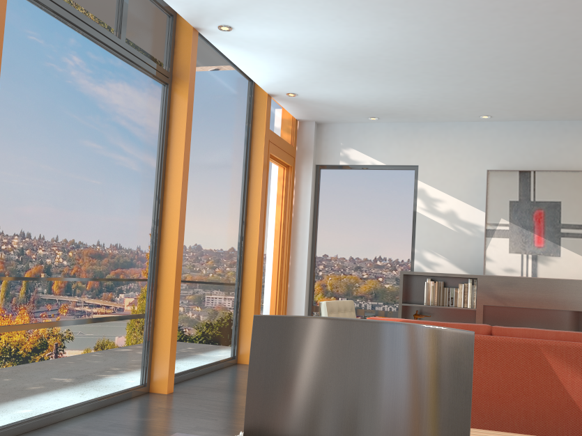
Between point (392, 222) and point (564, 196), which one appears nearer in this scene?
point (564, 196)

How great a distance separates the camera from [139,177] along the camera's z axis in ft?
16.5

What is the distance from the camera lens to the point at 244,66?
6.38 metres

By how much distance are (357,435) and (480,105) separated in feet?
21.2

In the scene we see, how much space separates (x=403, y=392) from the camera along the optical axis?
4.38 feet

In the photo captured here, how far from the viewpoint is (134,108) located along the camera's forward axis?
194 inches

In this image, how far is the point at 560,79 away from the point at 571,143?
1709 mm

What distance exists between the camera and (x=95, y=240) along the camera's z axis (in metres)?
4.48

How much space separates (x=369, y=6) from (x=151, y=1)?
1.79m

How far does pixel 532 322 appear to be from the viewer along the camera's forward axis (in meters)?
6.88

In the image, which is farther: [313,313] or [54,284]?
[313,313]

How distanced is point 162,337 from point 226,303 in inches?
64.1

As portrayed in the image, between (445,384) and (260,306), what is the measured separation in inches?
239

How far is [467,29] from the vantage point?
509 centimetres

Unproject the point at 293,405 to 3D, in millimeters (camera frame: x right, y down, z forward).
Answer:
(6, 418, 1371)

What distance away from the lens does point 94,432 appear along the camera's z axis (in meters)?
3.87

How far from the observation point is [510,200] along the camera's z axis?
297 inches

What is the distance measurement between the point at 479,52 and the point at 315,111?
2.77 meters

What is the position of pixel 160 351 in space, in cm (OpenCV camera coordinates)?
(-109, 112, 520)

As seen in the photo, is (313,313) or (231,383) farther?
(313,313)

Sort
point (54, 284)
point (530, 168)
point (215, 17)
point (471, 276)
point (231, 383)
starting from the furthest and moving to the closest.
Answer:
point (530, 168), point (471, 276), point (231, 383), point (215, 17), point (54, 284)

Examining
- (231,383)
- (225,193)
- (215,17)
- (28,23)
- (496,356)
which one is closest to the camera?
(496,356)

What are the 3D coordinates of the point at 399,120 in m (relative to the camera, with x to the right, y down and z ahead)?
(1.43, -1.28, 8.14)
